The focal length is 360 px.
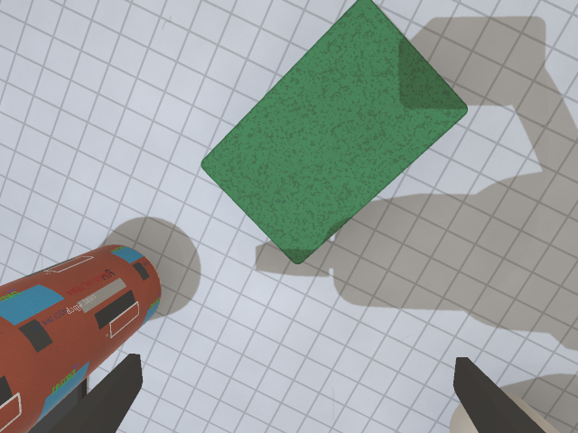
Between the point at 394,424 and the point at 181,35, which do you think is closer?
the point at 181,35

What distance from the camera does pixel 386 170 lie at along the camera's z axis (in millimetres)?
171

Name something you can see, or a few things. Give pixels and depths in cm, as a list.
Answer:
- sponge (333, 132): 17.0 cm
- can (68, 327): 13.9 cm

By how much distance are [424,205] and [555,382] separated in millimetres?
129

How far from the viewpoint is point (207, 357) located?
0.224 metres

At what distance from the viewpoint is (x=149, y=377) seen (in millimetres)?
229

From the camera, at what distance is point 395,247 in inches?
8.03

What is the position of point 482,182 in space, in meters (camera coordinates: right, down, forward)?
(0.105, -0.018, 0.195)

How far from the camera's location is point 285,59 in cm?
19.4

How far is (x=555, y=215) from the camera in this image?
194 millimetres

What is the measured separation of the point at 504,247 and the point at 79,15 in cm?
26.7

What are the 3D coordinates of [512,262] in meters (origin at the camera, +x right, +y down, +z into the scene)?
(0.124, 0.025, 0.200)

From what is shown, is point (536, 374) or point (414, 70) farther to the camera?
point (536, 374)

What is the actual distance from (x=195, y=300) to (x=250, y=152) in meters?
0.101

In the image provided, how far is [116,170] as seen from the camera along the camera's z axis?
211 millimetres

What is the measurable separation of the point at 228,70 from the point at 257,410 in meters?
0.205

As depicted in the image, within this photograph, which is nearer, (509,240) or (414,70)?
(414,70)

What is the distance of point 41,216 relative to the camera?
219 millimetres
